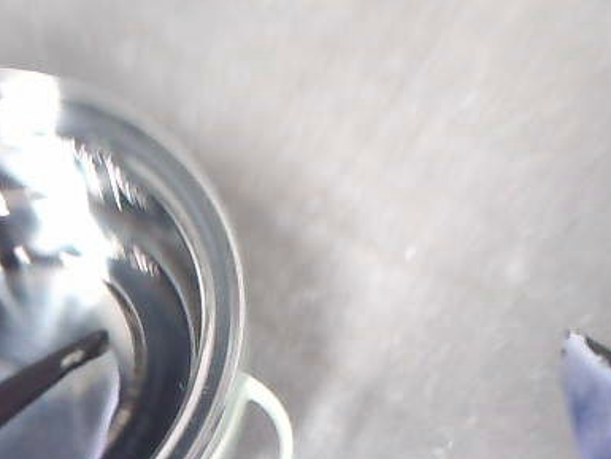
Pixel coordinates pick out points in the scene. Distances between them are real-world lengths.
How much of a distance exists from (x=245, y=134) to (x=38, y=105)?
191 mm

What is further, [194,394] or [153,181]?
[153,181]

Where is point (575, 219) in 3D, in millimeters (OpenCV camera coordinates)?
(196, -7, 513)

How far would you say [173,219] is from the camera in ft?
1.182

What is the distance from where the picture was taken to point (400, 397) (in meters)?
0.448

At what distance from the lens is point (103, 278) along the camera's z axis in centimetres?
44.3

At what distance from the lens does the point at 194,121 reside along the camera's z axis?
1.713 ft

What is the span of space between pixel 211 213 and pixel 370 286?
17.1cm

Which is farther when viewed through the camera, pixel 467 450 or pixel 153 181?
pixel 467 450

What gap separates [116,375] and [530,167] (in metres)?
0.459

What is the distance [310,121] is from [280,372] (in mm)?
190

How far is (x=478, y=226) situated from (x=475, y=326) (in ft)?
0.246

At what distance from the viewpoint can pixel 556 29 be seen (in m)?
0.589

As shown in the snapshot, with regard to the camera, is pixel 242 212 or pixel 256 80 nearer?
pixel 242 212

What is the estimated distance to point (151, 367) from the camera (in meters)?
0.426

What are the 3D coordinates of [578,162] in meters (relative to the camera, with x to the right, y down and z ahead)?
(0.207, -0.051, 0.535)

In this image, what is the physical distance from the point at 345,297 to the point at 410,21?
0.817 ft

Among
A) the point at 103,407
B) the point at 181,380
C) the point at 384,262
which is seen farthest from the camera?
the point at 384,262

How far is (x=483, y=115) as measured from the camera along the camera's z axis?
21.53 inches

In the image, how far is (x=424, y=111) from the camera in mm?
544

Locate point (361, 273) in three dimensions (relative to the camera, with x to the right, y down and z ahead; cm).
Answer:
(3.8, 3.0, 48.2)

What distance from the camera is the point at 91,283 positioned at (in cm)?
44.6

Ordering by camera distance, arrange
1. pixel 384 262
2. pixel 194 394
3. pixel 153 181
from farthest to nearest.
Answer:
pixel 384 262, pixel 153 181, pixel 194 394
